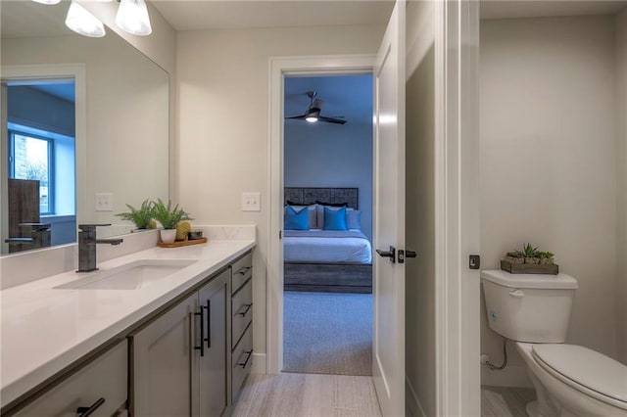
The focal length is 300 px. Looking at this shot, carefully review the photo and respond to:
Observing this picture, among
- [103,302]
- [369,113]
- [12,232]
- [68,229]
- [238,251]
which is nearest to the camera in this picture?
[103,302]

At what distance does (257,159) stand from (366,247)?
2154mm

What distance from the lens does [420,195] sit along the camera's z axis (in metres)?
1.48

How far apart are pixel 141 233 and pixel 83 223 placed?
0.42 metres

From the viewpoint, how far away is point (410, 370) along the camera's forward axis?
1663 millimetres

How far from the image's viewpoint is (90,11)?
4.52ft

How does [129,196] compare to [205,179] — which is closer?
[129,196]

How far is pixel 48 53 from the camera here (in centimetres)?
118

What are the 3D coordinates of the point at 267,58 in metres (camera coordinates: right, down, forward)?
(-0.31, -1.04, 2.04)

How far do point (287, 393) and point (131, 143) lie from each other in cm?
175

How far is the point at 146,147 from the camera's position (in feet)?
5.93

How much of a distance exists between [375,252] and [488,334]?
3.01ft

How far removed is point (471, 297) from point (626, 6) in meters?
2.09

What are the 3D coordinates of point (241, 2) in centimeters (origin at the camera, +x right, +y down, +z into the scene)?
(-44, -125, 180)

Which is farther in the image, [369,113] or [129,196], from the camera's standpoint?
[369,113]

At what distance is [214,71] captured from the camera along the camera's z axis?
2.08 metres

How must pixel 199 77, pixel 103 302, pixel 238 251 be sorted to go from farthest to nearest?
1. pixel 199 77
2. pixel 238 251
3. pixel 103 302

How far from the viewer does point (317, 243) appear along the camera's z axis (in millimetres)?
3795

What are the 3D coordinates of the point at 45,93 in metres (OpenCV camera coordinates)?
(-1.04, -0.45, 1.15)

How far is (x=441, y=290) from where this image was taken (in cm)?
117

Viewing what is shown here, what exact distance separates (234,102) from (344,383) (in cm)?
204

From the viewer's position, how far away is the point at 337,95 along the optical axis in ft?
13.4

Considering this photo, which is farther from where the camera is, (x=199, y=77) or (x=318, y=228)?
(x=318, y=228)
